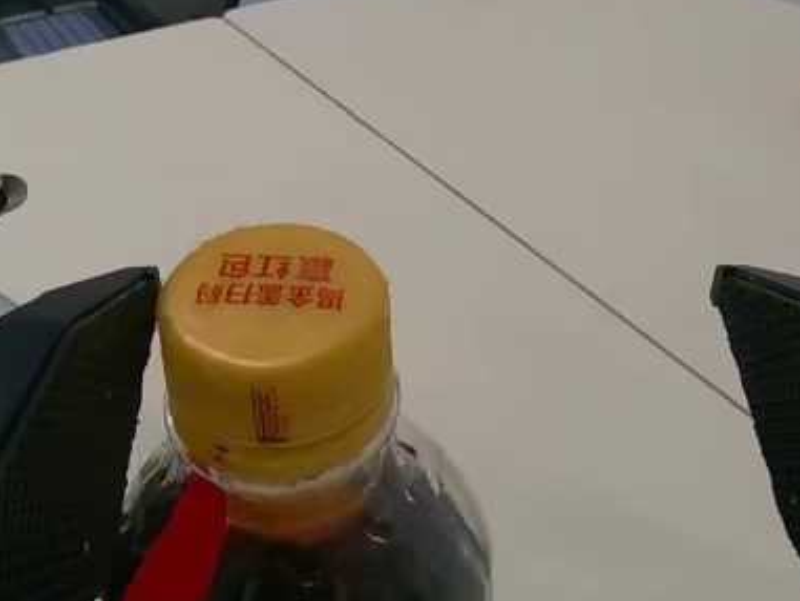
Question: Judging by the image, how wide do you think the yellow cap located at <276, 309> is? Reply in plain English.
Answer: I'd say 25 millimetres.

Question: Could you estimate how far the bottle is from the camera? Reply in plain English.
Answer: The depth is 106 millimetres.

